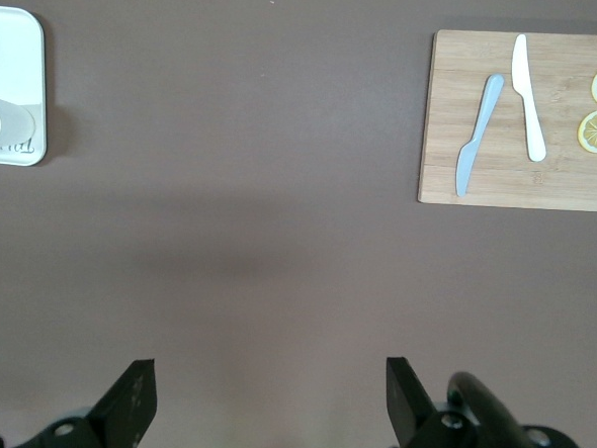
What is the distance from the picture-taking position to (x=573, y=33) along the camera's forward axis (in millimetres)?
538

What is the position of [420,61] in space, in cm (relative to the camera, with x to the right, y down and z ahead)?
(17.3, -23.1, 55.1)

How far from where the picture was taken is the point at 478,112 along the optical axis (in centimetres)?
55.2

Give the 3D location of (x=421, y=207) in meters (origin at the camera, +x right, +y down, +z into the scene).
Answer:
(0.185, -0.024, 0.590)

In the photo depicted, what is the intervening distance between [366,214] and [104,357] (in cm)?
49.4

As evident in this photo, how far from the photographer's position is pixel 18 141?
57.0 centimetres

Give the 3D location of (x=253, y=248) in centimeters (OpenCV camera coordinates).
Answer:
(-7.0, 3.8, 61.0)

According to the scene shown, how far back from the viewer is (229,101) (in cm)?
56.9

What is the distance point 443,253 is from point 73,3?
2.146ft

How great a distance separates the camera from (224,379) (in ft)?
2.147

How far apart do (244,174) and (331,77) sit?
0.189 meters

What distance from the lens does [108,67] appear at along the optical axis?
0.564 metres

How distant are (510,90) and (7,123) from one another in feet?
2.273

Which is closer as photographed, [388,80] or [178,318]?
[388,80]

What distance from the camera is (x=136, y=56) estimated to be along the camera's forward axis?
560mm

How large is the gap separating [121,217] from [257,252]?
0.218 meters

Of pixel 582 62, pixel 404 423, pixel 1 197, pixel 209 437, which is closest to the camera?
pixel 404 423

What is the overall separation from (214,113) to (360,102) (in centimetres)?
21.4

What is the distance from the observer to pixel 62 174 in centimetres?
59.6

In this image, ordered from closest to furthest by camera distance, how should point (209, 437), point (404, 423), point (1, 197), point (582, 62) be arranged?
point (404, 423) → point (582, 62) → point (1, 197) → point (209, 437)

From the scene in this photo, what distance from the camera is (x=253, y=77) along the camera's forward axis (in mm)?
562

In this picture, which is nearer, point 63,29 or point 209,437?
point 63,29
